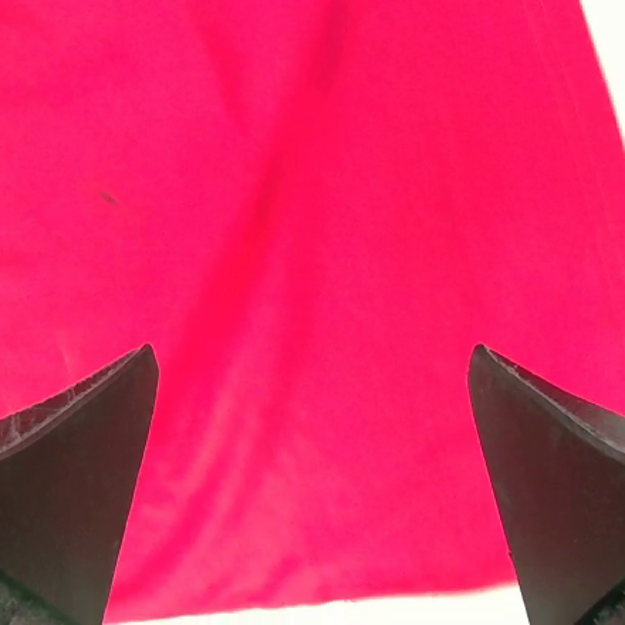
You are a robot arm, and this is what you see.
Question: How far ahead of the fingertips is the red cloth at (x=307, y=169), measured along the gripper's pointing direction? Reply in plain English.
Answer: The fingertips would draw level with the red cloth at (x=307, y=169) after a forward move of 123 mm.

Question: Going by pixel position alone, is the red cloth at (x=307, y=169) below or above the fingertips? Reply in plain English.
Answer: The red cloth at (x=307, y=169) appears above the fingertips in the photo.

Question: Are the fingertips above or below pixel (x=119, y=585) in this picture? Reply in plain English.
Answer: In the picture, the fingertips are above pixel (x=119, y=585).

